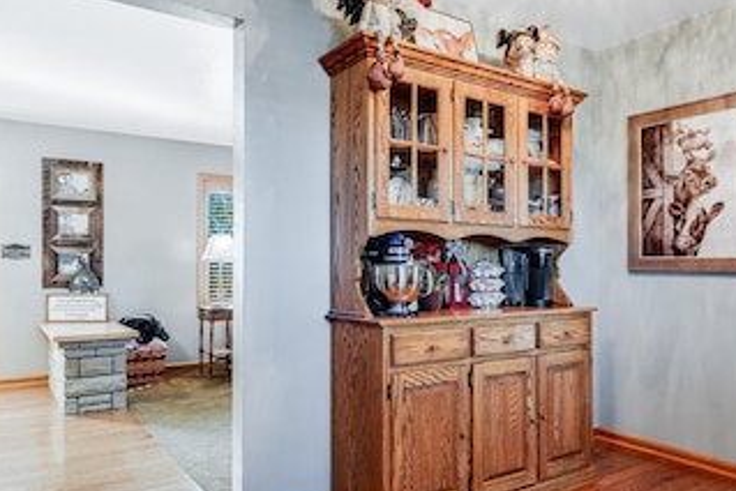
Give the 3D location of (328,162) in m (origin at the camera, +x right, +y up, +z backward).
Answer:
(-0.16, 0.38, -2.91)

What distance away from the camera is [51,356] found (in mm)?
5771

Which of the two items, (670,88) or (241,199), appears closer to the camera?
(241,199)

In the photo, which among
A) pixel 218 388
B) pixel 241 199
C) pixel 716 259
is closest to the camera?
pixel 241 199

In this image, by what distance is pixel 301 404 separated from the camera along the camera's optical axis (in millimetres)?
2814

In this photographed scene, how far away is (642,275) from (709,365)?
663 millimetres

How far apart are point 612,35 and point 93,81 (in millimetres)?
3725

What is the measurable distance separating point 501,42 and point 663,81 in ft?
3.57

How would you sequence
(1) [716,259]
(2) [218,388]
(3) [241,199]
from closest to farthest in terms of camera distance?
1. (3) [241,199]
2. (1) [716,259]
3. (2) [218,388]

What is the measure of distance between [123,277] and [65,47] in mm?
3010

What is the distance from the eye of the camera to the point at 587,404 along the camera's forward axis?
122 inches

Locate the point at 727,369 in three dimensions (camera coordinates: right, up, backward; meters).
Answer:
(1.96, -0.68, -3.13)

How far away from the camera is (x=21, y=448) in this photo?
4.10m

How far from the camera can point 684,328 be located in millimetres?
3364

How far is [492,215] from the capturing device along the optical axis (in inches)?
116

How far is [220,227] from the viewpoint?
7285 mm

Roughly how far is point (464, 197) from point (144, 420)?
3.16 metres

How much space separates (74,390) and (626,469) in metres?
4.02

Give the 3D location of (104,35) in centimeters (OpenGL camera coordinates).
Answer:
(-156, 126, -398)

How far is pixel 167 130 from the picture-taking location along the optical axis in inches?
256

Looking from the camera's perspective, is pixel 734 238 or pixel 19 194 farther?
pixel 19 194

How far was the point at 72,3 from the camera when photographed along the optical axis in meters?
3.53
